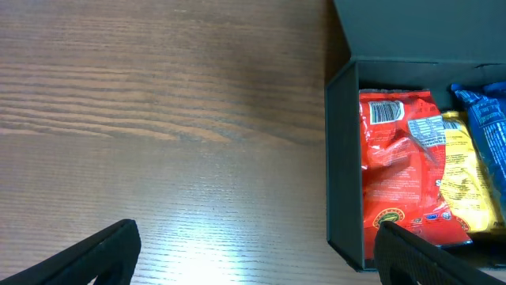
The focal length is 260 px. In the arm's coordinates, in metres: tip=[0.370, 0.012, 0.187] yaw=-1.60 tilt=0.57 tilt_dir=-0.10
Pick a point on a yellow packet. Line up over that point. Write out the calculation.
Yellow packet: pixel (466, 190)
Where the gripper would land: (245, 193)
Gap right in the picture ≈ 0.218 m
Gap up in the picture ≈ 0.008 m
Picture right, in the arm's axes = (cos(yaw), sin(yaw)) = (cos(-1.60), sin(-1.60)) = (-0.029, -1.000)
Picture up, in the arm's axes = (-sin(yaw), cos(yaw)) = (1.000, -0.029)
Move = gap right × picture right + gap up × picture up = 0.218 × (-0.029, -1.000) + 0.008 × (1.000, -0.029) = (0.002, -0.218) m
Goal = tip + move = (0.370, 0.012) + (0.002, -0.218) = (0.372, -0.206) m
Length of the move = √(0.002² + (-0.218)²) = 0.218 m
Lined up before the move (within 0.02 m)? 0.218 ≥ 0.02, so no
